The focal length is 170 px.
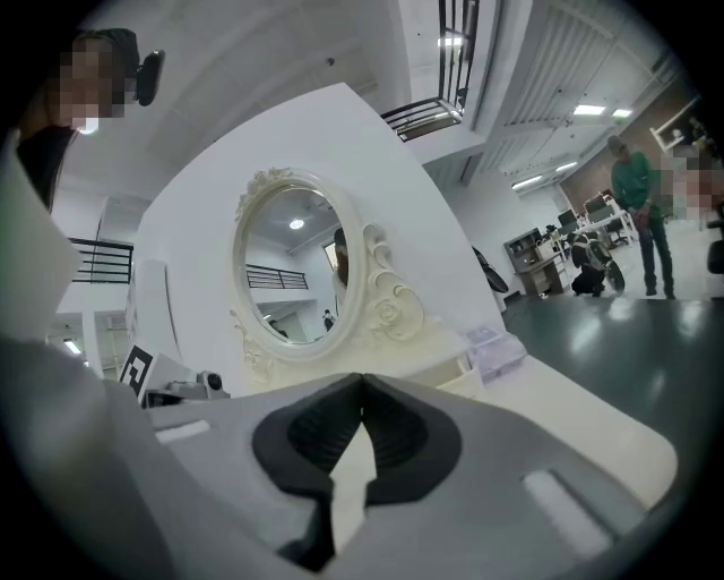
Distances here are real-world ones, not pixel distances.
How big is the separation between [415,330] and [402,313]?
54 millimetres

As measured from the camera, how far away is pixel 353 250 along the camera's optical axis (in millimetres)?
437

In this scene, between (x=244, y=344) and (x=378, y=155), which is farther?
(x=244, y=344)

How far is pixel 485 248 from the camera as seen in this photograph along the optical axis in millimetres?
2769

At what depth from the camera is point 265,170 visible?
0.51m

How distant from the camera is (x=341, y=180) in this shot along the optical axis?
19.01 inches

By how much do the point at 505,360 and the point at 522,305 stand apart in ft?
11.55

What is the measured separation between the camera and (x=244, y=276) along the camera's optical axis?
23.50 inches

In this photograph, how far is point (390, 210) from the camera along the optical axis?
450mm

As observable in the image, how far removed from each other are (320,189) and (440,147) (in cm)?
233.5

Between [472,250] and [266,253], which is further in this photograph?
[266,253]

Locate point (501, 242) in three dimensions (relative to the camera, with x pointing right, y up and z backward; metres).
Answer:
(2.665, 0.912, -2.690)

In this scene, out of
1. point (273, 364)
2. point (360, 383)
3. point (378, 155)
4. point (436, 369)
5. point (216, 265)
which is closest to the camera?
point (360, 383)

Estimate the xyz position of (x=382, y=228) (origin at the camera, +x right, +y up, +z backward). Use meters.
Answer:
(0.055, 0.170, -0.450)

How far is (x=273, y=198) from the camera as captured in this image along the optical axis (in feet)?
1.83

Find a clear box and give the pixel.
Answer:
[493, 346]

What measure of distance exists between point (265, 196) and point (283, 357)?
1.916ft

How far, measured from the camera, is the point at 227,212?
23.87 inches
